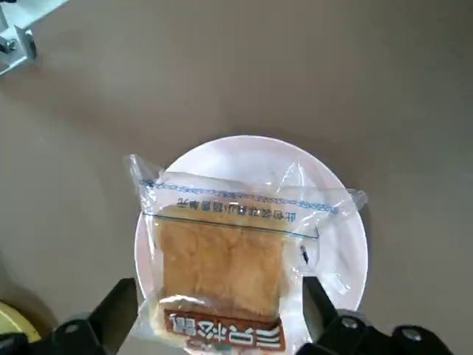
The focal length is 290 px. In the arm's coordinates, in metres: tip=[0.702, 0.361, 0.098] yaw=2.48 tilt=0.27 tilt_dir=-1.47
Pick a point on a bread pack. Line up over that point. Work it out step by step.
Bread pack: pixel (222, 265)
Where the gripper would land: (230, 269)
Error right in the image ~ -0.005 m
Error up in the image ~ 0.002 m
Image right, in the arm's axes = (cos(yaw), sin(yaw)) = (cos(2.48), sin(2.48)) = (-0.789, 0.614)
Image up, in the arm's axes = (-sin(yaw), cos(yaw)) = (-0.614, -0.789)
Move = error right * image right + error up * image up = -0.005 * (-0.789, 0.614) + 0.002 * (-0.614, -0.789) = (0.003, -0.005) m
Target = tip + move = (0.702, 0.361) + (0.003, -0.005) = (0.705, 0.356) m
Distance to move = sqrt(0.003**2 + (-0.005)**2) = 0.006 m
Lined up already (within 0.02 m)? 0.006 < 0.02, so yes
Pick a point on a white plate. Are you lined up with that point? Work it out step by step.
White plate: pixel (350, 255)
Where the gripper would land: (230, 269)
Error right in the image ~ 0.080 m
Error up in the image ~ 0.001 m
Image right, in the arm's axes = (cos(yaw), sin(yaw)) = (cos(2.48), sin(2.48)) = (-0.789, 0.614)
Image up, in the arm's axes = (-sin(yaw), cos(yaw)) = (-0.614, -0.789)
Move = error right * image right + error up * image up = 0.080 * (-0.789, 0.614) + 0.001 * (-0.614, -0.789) = (-0.064, 0.048) m
Target = tip + move = (0.702, 0.361) + (-0.064, 0.048) = (0.638, 0.409) m
Distance to move = sqrt((-0.064)**2 + 0.048**2) = 0.080 m
Lined up (within 0.02 m)? 0.080 >= 0.02, so no
